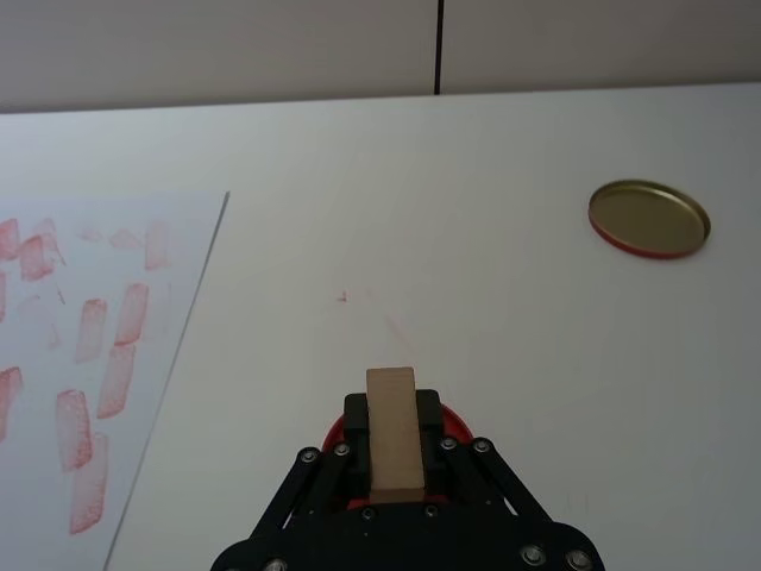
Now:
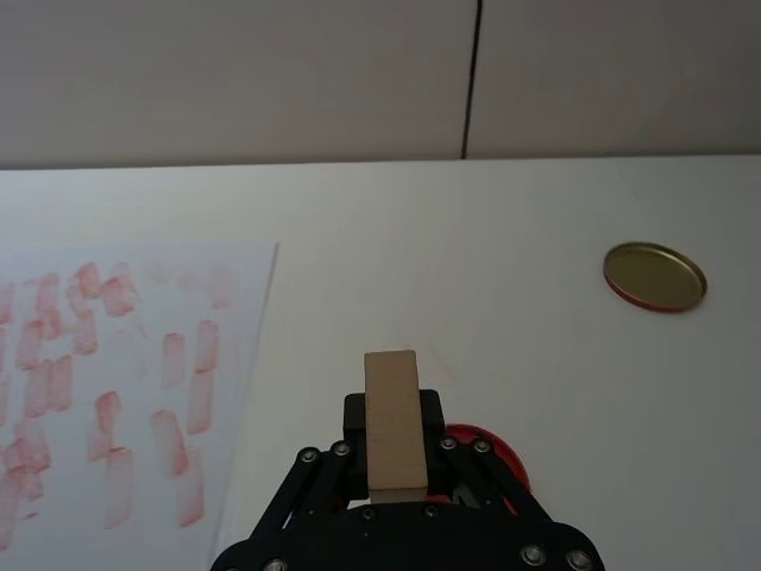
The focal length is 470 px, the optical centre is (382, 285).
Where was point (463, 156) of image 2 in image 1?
[436, 91]
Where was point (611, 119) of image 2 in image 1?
[599, 42]
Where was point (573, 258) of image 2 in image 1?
[550, 199]
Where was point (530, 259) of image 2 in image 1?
[500, 201]
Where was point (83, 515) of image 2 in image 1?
out of view
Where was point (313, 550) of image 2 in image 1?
on the gripper
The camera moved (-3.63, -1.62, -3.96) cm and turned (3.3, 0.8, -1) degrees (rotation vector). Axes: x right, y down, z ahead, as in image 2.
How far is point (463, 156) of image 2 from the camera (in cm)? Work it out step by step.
Same point in image 1: (436, 91)
Lens distortion: small
Without the rotation = (436, 91) rotated by (-3.3, -0.8, 1) degrees = (431, 123)
Shift in y = 123 − 156 = -33 px
Pixels from centre = 123 − 285 = -162 px
Depth = (focal length × move down − pixels from centre × move ahead) / shift = (470 × (-1.62) − (-162) × (-3.96)) / (-33) = (-761.4 − 641.52) / (-33) = -1402.92 / (-33) = 42.5 cm
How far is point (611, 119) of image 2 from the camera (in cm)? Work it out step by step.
Same point in image 1: (599, 42)
Lens distortion: small
Without the rotation = (599, 42) rotated by (-3.3, -0.8, 1) degrees = (589, 80)
Shift in y = 80 − 119 = -39 px
Pixels from centre = 80 − 285 = -205 px
Depth = (focal length × move down − pixels from centre × move ahead) / shift = (470 × (-1.62) − (-205) × (-3.96)) / (-39) = (-761.4 − 811.8) / (-39) = -1573.2 / (-39) = 40.3 cm
